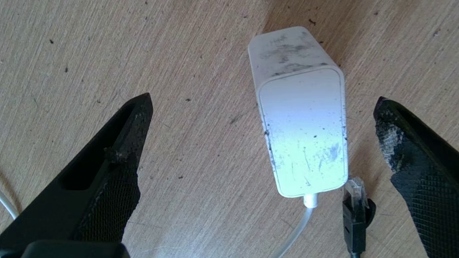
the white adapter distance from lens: 9.8 centimeters.
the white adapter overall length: 6.7 centimeters.
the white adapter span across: 2.7 centimeters.
